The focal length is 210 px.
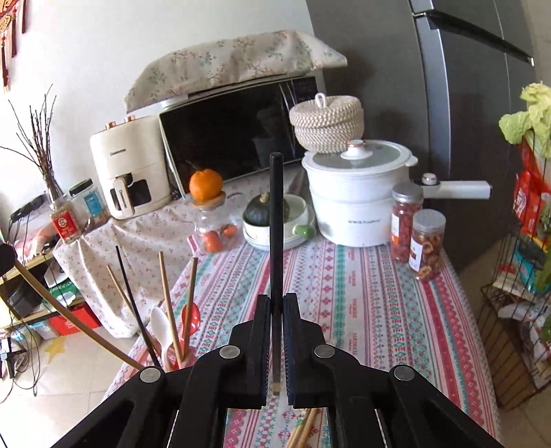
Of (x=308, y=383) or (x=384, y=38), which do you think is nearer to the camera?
(x=308, y=383)

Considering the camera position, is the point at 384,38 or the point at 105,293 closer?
the point at 384,38

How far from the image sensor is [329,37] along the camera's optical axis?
752mm

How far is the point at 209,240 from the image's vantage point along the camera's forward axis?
2.087 feet

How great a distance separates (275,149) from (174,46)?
611 mm

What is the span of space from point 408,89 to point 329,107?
0.261 metres

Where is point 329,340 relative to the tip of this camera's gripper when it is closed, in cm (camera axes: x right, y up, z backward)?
(8.1, -13.3, -23.7)

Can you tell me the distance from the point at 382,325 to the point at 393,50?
0.690m

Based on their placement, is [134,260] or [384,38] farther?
[134,260]

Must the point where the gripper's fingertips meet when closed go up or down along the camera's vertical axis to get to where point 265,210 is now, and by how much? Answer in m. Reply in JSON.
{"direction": "up", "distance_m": 0.085}

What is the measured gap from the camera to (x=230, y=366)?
0.230ft

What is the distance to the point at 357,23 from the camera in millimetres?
581

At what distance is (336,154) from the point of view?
54.2 cm

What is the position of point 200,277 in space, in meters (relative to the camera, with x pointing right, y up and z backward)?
(-0.176, -0.106, -0.565)

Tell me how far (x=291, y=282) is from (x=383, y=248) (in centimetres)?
21.3

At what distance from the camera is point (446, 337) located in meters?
0.302

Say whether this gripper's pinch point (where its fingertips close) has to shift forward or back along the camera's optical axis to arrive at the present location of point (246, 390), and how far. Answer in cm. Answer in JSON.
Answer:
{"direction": "back", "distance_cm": 6.5}

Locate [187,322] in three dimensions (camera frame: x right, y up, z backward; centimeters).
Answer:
(-10.1, -10.3, -26.3)

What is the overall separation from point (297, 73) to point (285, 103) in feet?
0.329

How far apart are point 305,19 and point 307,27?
40 millimetres

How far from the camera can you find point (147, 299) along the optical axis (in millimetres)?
745

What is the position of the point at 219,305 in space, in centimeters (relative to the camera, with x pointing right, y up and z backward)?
(-11.2, -14.4, -47.5)

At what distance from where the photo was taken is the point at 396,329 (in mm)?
348

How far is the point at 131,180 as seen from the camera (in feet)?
2.191

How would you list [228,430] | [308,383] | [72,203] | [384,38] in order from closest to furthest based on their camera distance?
[308,383]
[228,430]
[384,38]
[72,203]

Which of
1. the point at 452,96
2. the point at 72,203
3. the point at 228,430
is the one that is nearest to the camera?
the point at 228,430

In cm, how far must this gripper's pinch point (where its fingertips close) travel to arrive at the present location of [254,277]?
41.0
